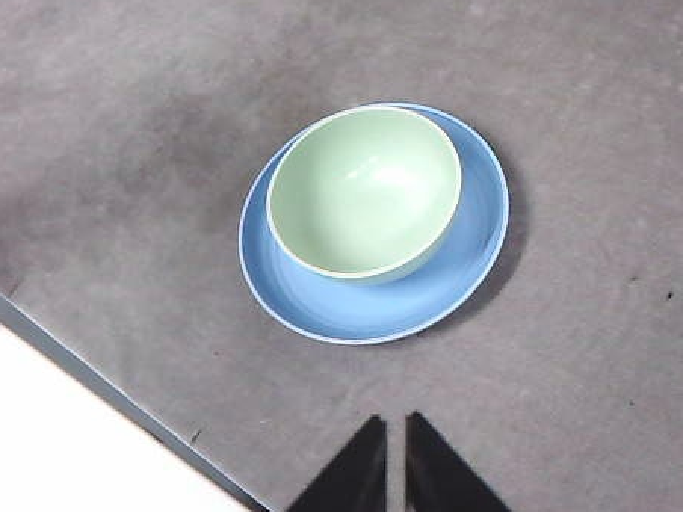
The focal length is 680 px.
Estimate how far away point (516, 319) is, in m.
0.455
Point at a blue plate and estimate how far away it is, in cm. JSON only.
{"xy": [328, 310], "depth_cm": 48.4}
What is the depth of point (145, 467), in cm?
47.1
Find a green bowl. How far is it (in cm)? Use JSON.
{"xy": [366, 189], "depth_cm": 51.4}
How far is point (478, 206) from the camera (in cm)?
49.1
